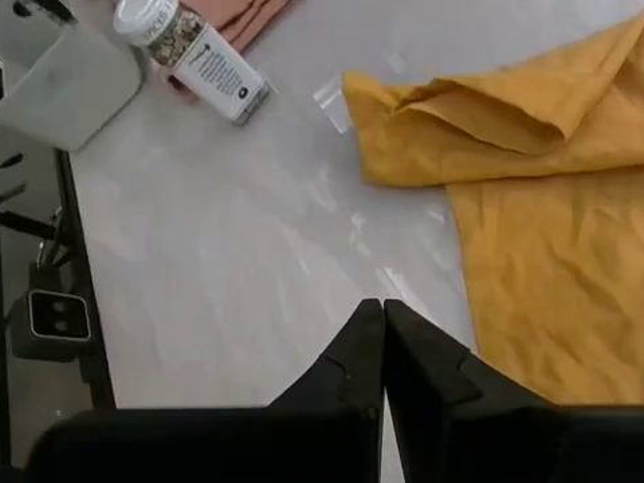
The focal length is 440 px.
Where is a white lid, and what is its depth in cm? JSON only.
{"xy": [141, 27], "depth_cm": 26.6}
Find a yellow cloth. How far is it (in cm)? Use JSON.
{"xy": [592, 146], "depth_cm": 20.3}
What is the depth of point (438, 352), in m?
0.076
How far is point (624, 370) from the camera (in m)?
0.183
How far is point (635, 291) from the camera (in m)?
0.190
